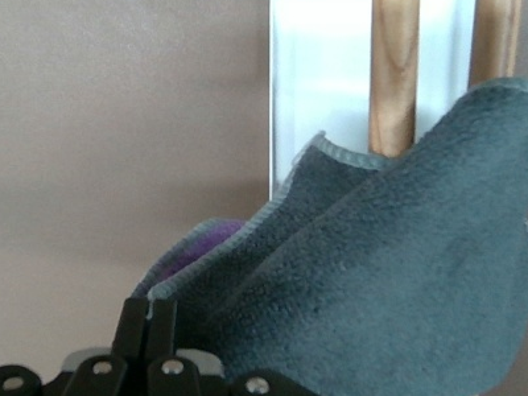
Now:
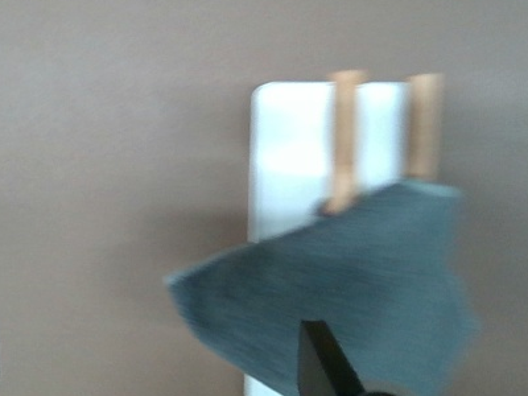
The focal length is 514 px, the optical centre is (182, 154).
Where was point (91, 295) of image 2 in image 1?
[84, 244]
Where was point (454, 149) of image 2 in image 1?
[526, 57]
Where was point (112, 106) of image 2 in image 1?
[95, 19]
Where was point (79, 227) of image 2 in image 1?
[66, 167]
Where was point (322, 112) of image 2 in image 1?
[356, 15]
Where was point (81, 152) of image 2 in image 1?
[61, 78]
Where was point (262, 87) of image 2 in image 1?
out of view
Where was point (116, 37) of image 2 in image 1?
out of view
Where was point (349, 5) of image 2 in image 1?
out of view
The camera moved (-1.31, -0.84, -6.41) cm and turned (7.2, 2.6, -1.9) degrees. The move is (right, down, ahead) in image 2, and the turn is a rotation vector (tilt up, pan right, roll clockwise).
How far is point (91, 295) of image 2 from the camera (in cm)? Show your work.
Same point in image 1: (84, 244)
Lens distortion: small
Without the rotation = (84, 244) rotated by (-7.2, -2.6, 1.9) degrees = (52, 310)
Disparity in x = 52 − 91 = -39 px
Pixels from centre = 52 − 182 = -130 px
Depth = (focal length × move right − pixels from centre × move ahead) ÷ disparity = (514 × (-1.31) − (-130) × (-6.41)) ÷ (-39) = (-673.34 − 833.3) ÷ (-39) = -1506.64 ÷ (-39) = 38.6 cm
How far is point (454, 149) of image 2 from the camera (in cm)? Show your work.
Same point in image 1: (526, 57)
Lens distortion: small
Without the rotation = (526, 57) rotated by (-7.2, -2.6, 1.9) degrees = (491, 135)
Disparity in x = 491 − 454 = 37 px
Pixels from centre = 491 − 182 = 309 px
Depth = (focal length × move right − pixels from centre × move ahead) ÷ disparity = (514 × (-1.31) − 309 × (-6.41)) ÷ 37 = (-673.34 − (-1980.69)) ÷ 37 = 1307.35 ÷ 37 = 35.3 cm
